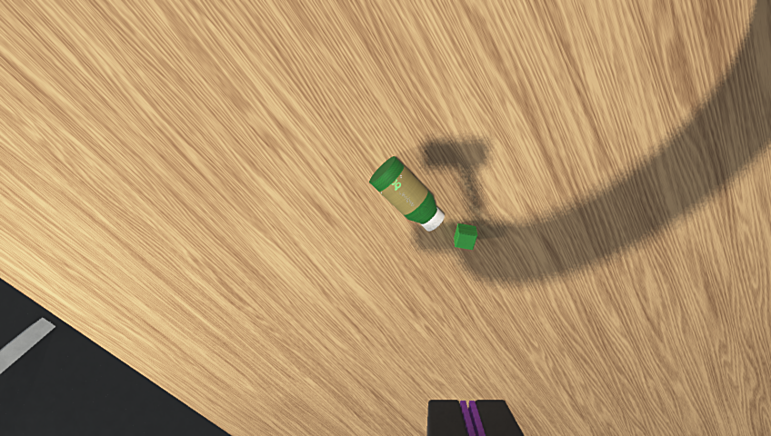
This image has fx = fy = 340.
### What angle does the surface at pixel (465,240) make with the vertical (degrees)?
90°

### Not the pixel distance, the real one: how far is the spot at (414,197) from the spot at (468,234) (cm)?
9.4 cm

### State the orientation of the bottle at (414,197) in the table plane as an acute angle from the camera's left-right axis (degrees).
45°

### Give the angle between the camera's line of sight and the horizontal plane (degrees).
57°

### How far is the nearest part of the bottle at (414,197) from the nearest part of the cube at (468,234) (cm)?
3.1 cm

